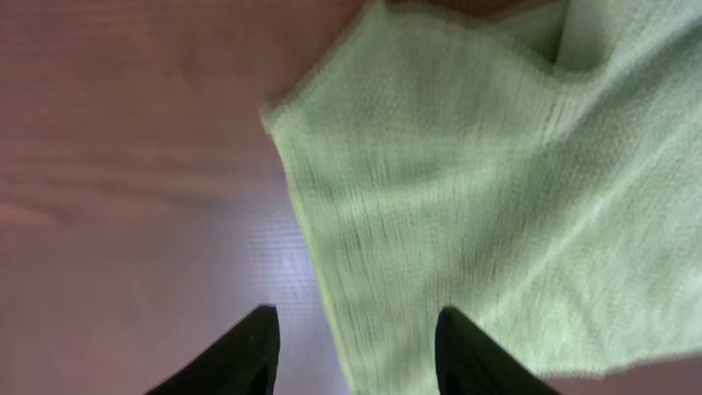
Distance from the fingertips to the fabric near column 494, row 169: 122mm.
